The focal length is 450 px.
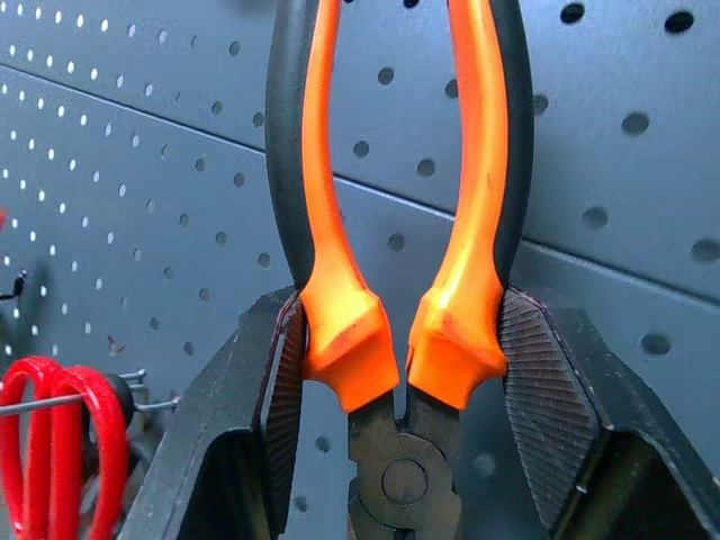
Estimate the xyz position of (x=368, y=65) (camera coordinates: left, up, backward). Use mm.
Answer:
(-4, 72, -158)

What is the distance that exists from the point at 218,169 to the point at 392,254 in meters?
0.089

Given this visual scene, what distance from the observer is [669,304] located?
0.377 ft

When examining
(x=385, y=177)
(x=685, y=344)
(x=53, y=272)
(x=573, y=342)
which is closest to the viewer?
(x=573, y=342)

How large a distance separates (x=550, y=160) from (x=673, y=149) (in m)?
0.030

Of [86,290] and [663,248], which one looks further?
[86,290]

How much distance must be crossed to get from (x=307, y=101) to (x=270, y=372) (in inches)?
1.86

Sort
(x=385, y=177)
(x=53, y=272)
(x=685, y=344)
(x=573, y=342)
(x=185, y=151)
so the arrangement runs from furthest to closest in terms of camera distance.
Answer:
(x=53, y=272), (x=185, y=151), (x=385, y=177), (x=685, y=344), (x=573, y=342)

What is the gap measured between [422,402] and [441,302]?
0.020 m

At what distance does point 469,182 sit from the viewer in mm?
84

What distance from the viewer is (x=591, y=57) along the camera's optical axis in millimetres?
123

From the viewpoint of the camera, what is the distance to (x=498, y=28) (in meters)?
0.078

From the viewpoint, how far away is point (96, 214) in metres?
0.230

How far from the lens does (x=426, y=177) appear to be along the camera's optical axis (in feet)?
0.481

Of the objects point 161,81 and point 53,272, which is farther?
point 53,272

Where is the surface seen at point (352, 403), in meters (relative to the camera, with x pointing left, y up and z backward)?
(0.001, -0.026, -0.085)

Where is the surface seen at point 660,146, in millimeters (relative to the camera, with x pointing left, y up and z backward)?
(-81, 32, -116)

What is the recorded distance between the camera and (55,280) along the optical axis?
0.246 metres

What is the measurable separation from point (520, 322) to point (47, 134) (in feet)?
0.952

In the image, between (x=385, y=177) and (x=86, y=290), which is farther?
(x=86, y=290)

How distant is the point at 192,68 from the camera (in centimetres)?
20.1

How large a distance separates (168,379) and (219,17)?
0.539 feet

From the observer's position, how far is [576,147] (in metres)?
0.125
